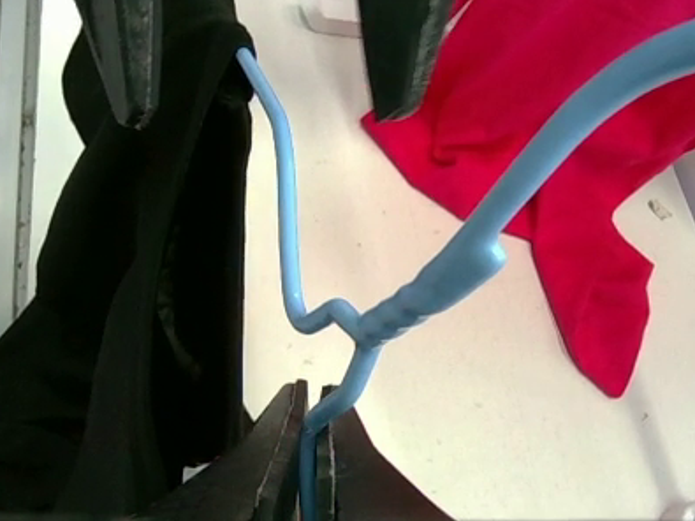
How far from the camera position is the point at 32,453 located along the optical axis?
41.7 centimetres

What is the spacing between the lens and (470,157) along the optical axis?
0.661 metres

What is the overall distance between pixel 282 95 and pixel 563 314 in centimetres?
33.3

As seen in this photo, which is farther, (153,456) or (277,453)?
(153,456)

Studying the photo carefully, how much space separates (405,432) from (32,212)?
328mm

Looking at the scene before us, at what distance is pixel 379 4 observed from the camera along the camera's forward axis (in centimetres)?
16.9

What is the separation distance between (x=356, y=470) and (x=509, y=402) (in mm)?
518

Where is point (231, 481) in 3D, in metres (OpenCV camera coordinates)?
(-0.015, 0.029, 0.088)

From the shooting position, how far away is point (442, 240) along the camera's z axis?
645mm

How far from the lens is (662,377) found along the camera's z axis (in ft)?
2.166

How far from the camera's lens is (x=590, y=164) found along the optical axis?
69.9cm

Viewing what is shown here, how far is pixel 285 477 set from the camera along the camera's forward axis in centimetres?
9.2

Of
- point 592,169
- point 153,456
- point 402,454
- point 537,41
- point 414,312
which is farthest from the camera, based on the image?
point 592,169

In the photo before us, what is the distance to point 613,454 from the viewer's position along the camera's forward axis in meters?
0.593

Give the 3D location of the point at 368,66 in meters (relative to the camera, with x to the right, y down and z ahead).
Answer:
(0.005, -0.048, 0.176)

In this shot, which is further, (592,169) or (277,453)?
(592,169)

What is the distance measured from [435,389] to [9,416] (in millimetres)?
317

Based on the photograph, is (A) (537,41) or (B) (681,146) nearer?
(A) (537,41)

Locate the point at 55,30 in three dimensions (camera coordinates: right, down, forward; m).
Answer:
(-0.251, -0.196, 0.607)

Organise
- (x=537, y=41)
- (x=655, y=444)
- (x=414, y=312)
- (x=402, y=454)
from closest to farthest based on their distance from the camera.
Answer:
(x=414, y=312), (x=402, y=454), (x=537, y=41), (x=655, y=444)

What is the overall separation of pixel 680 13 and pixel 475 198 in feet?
0.719

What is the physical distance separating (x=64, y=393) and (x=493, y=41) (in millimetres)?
422

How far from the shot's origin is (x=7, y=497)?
1.328 ft
